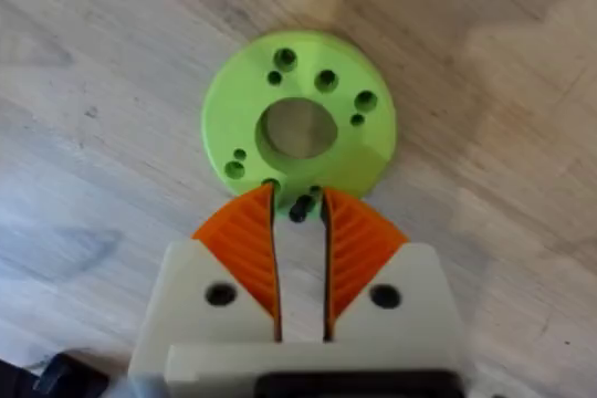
How wide must the gripper open to fit around the green disc at pixel <303, 65>?
A: 86 mm
B: 42 mm
A
